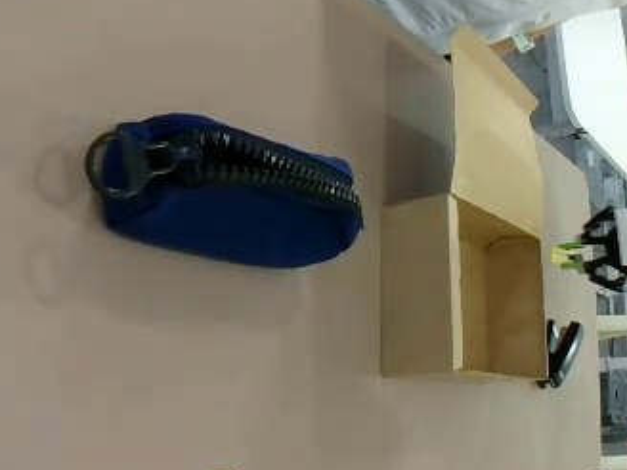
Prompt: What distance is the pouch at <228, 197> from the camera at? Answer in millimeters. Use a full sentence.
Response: Relative to the camera, the pouch at <228, 197> sits at a depth of 470 mm.

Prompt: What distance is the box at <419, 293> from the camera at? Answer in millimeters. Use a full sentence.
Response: Relative to the camera, the box at <419, 293> sits at a depth of 688 mm.

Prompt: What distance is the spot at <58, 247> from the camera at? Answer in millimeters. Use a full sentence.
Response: Relative to the camera, the spot at <58, 247> sits at a depth of 444 mm.

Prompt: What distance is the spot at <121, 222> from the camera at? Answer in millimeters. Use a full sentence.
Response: Relative to the camera, the spot at <121, 222> sits at a depth of 466 mm.

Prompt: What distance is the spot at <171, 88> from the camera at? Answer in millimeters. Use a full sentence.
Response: Relative to the camera, the spot at <171, 88> sits at a depth of 537 mm.

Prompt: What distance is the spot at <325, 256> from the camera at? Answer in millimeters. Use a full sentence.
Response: Relative to the camera, the spot at <325, 256> sits at a depth of 582 mm.

